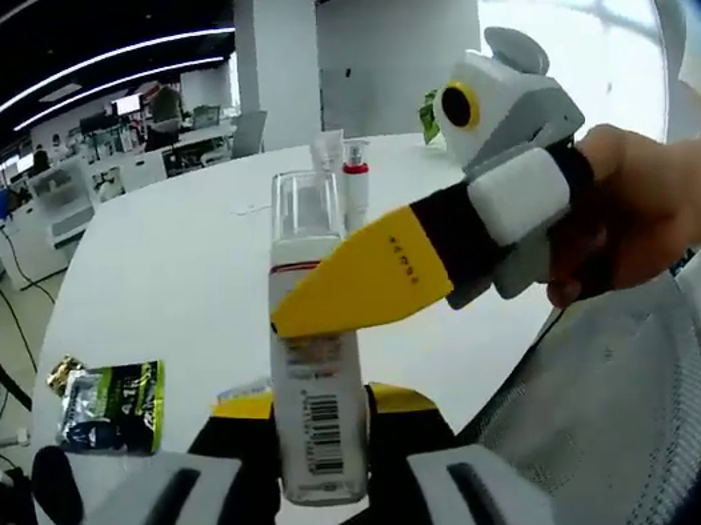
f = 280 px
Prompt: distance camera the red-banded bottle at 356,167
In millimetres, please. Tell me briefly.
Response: The red-banded bottle at 356,167 sits 424 millimetres from the camera.

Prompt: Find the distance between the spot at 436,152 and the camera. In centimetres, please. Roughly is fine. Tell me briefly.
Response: The camera sees the spot at 436,152 at a depth of 116 centimetres.

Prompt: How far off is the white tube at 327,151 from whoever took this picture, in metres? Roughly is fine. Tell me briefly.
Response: Seen from the camera, the white tube at 327,151 lies at a depth of 0.39 metres.

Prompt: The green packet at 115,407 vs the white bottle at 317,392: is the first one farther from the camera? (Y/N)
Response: Y

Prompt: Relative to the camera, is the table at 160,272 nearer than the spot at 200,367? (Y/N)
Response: N

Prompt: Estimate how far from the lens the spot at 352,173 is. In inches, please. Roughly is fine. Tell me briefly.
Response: The distance from the camera to the spot at 352,173 is 17 inches.

